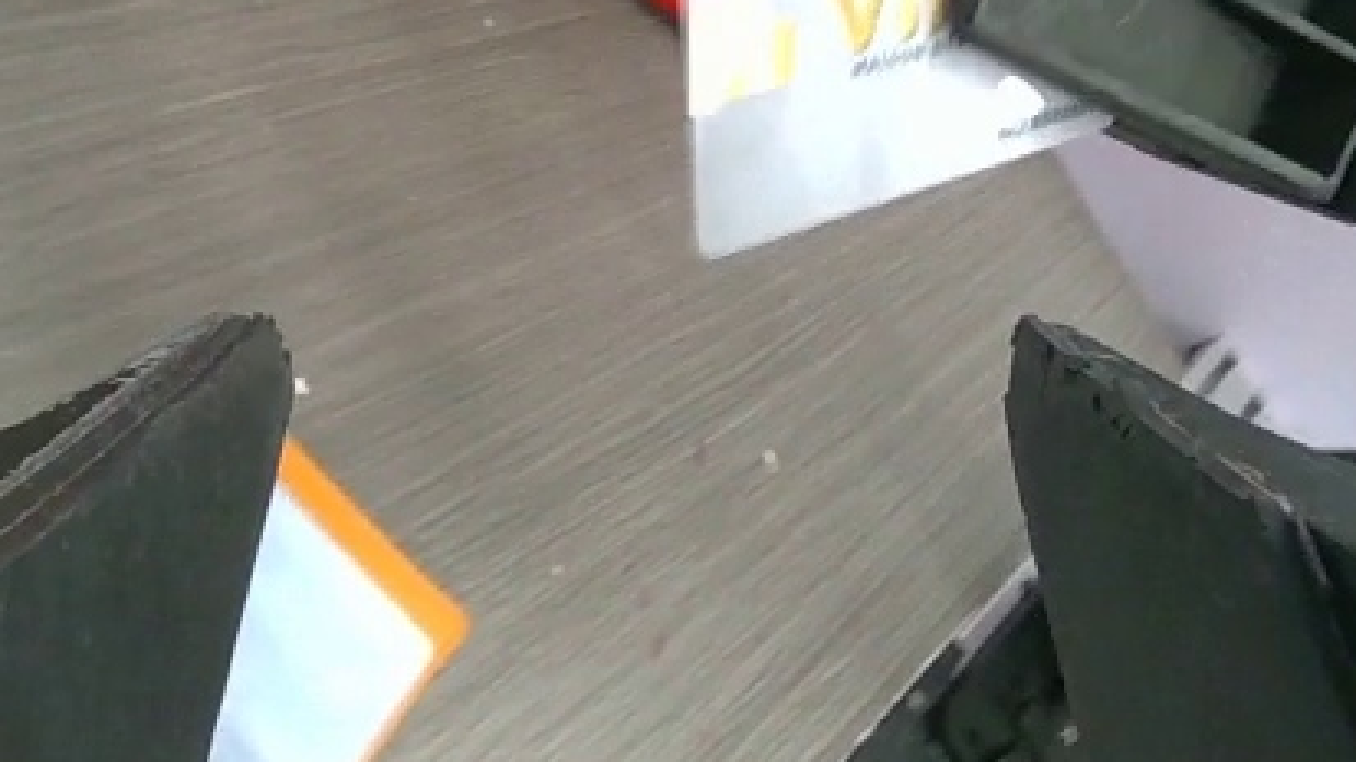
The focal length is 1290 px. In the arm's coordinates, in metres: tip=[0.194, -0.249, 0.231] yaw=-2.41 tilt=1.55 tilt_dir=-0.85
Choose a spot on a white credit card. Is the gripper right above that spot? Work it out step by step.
White credit card: pixel (835, 96)
Going straight down, the gripper lands at: (27, 757)
Error right in the picture ≈ 0.018 m
Error up in the picture ≈ 0.040 m
Picture right, in the arm's axes = (cos(yaw), sin(yaw)) = (cos(-2.41), sin(-2.41)) = (-0.744, -0.668)
Picture up, in the arm's axes = (-sin(yaw), cos(yaw)) = (0.668, -0.744)
Move = error right × picture right + error up × picture up = 0.018 × (-0.744, -0.668) + 0.040 × (0.668, -0.744) = (0.013, -0.042) m
Target = tip + move = (0.194, -0.249) + (0.013, -0.042) = (0.207, -0.291) m
Length of the move = √(0.013² + (-0.042)²) = 0.044 m
Lined up (within 0.02 m)? 0.044 ≥ 0.02, so no
